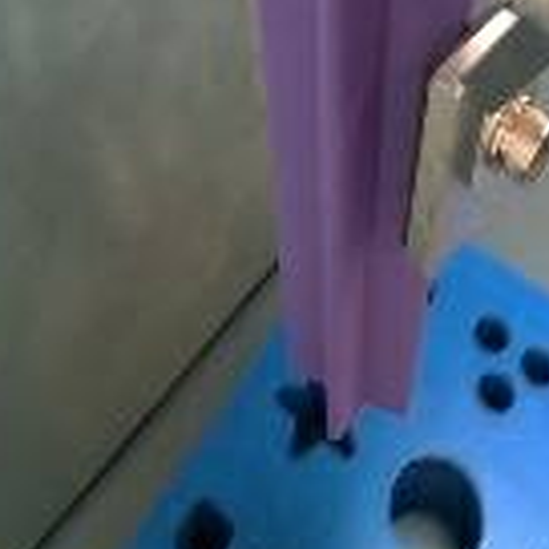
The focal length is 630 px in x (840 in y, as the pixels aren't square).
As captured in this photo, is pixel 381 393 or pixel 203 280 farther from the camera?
pixel 203 280

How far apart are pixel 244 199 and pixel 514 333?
173 mm

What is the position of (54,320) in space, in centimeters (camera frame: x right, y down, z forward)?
(-11.4, 1.8, 33.7)

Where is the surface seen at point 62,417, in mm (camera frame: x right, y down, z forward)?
(-111, 57, 339)

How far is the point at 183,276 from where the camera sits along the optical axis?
0.378m

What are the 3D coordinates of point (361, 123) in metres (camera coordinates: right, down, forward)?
(0.019, -0.024, 0.135)

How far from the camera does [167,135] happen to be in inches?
14.67

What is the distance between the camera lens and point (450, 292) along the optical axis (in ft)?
1.116

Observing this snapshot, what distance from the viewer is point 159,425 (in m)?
0.369

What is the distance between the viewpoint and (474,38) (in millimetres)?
115

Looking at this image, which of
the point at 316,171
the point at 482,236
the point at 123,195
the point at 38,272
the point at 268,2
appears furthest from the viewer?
the point at 482,236

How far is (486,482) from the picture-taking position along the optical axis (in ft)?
0.942

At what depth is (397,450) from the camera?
0.978 ft

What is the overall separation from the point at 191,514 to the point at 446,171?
20.8cm

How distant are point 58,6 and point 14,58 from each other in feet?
0.106

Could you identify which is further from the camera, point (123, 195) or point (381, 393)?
point (123, 195)

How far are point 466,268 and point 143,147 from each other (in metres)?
0.189

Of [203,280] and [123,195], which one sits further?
[203,280]

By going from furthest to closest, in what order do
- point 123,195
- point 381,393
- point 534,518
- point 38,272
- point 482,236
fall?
point 482,236 → point 123,195 → point 38,272 → point 534,518 → point 381,393

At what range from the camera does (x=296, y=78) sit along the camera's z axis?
0.135m

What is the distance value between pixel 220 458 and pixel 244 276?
11.7cm

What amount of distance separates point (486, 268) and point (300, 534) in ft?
0.504

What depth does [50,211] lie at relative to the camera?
0.338 m
